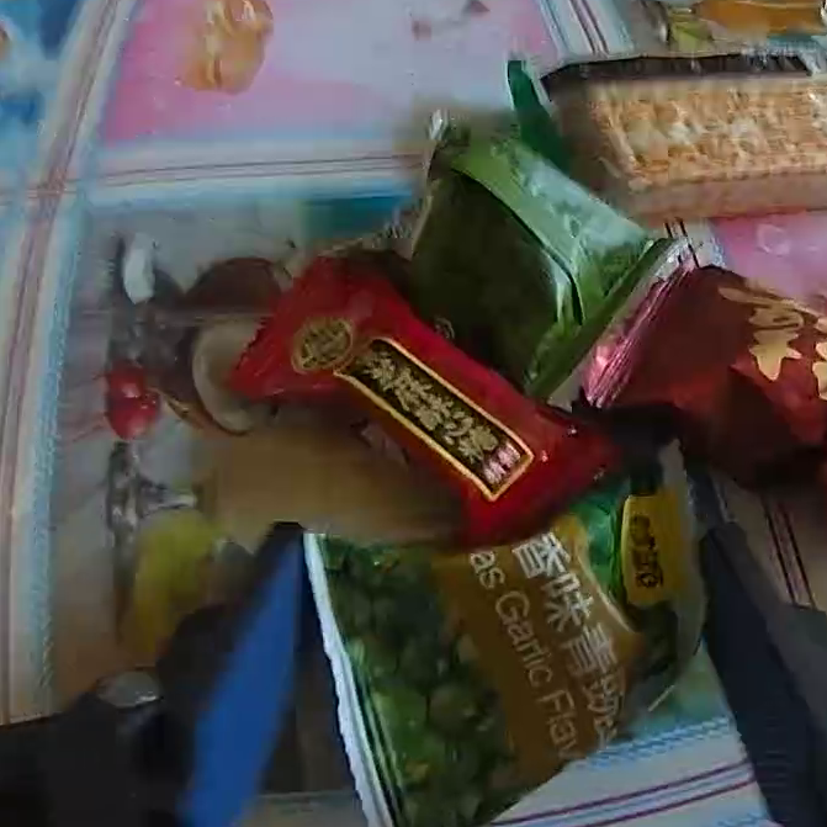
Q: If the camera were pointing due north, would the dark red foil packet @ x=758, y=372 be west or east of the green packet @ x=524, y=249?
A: east
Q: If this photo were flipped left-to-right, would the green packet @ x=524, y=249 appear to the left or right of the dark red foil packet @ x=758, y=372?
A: right
